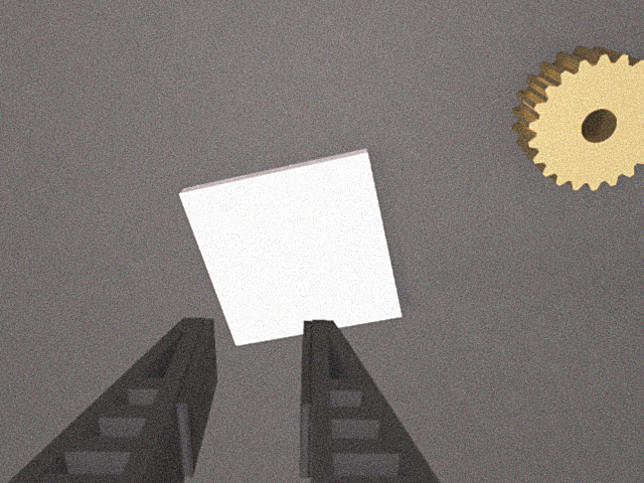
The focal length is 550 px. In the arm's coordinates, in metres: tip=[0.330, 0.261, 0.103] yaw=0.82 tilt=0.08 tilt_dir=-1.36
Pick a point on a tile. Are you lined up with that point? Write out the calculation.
Tile: pixel (295, 247)
Going straight down, the gripper lands at: (282, 244)
Error right in the picture ≈ 0.004 m
Error up in the picture ≈ -0.001 m
Picture right, in the arm's axes = (cos(yaw), sin(yaw)) = (cos(0.82), sin(0.82)) = (0.682, 0.731)
Picture up, in the arm's axes = (-sin(yaw), cos(yaw)) = (-0.731, 0.682)
Move = error right × picture right + error up × picture up = 0.004 × (0.682, 0.731) + (-0.001) × (-0.731, 0.682) = (0.003, 0.002) m
New position = tip + move = (0.330, 0.261) + (0.003, 0.002) = (0.333, 0.263) m
Distance to move = √(0.003² + 0.002²) = 0.004 m
Lined up (within 0.02 m)? 0.004 < 0.02, so yes
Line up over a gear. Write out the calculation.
Gear: pixel (566, 109)
Going straight down, the gripper lands at: (282, 244)
Error right in the picture ≈ 0.068 m
Error up in the picture ≈ 0.044 m
Picture right, in the arm's axes = (cos(yaw), sin(yaw)) = (cos(0.82), sin(0.82)) = (0.682, 0.731)
Picture up, in the arm's axes = (-sin(yaw), cos(yaw)) = (-0.731, 0.682)
Move = error right × picture right + error up × picture up = 0.068 × (0.682, 0.731) + 0.044 × (-0.731, 0.682) = (0.014, 0.080) m
New position = tip + move = (0.330, 0.261) + (0.014, 0.080) = (0.344, 0.341) m
Distance to move = √(0.014² + 0.080²) = 0.081 m
Already lined up (within 0.02 m)? 0.081 ≥ 0.02, so no
